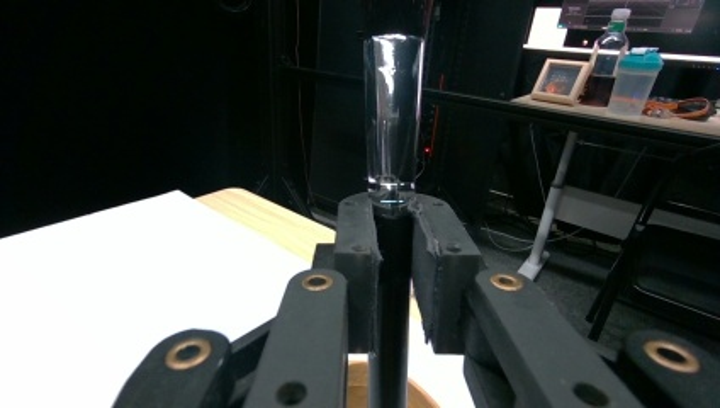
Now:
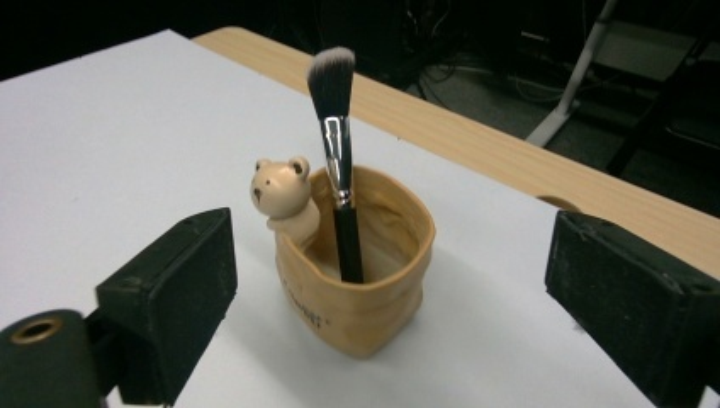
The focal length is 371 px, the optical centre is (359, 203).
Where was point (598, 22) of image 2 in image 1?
[553, 187]
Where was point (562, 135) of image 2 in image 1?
[538, 284]
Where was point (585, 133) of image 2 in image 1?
[558, 283]
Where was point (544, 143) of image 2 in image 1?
hidden
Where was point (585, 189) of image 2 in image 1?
hidden
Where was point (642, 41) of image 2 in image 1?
[594, 204]
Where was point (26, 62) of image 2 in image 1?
[24, 204]
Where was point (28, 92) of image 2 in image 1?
[29, 248]
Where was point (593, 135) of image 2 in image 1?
[567, 284]
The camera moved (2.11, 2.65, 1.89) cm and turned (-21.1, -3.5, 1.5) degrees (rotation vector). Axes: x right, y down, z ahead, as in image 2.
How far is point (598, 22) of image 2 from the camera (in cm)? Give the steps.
Match in image 1: (553, 187)
Lens distortion: small
Without the rotation = (553, 187) rotated by (21.1, 3.5, -1.5) degrees = (601, 31)
Parallax in y = 31 - 22 = 9 px, too small to triangulate
Estimated depth ~ 119.2 cm
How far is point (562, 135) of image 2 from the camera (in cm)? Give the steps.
Match in image 1: (538, 284)
Lens distortion: small
Without the rotation = (538, 284) rotated by (21.1, 3.5, -1.5) degrees = (565, 141)
Parallax in y = 141 - 135 = 6 px, too small to triangulate
Estimated depth ~ 143.3 cm
